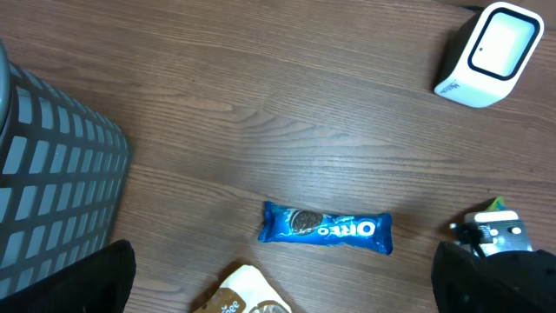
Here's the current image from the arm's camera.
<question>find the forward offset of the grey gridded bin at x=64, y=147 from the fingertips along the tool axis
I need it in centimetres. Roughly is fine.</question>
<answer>15 cm</answer>
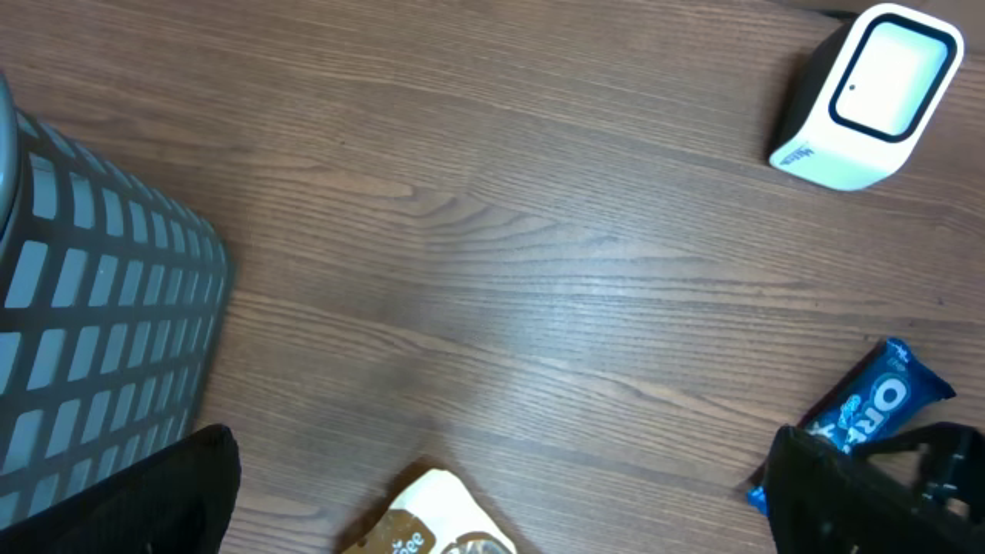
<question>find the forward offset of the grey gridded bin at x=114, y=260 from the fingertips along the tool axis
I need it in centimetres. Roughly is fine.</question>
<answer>15 cm</answer>
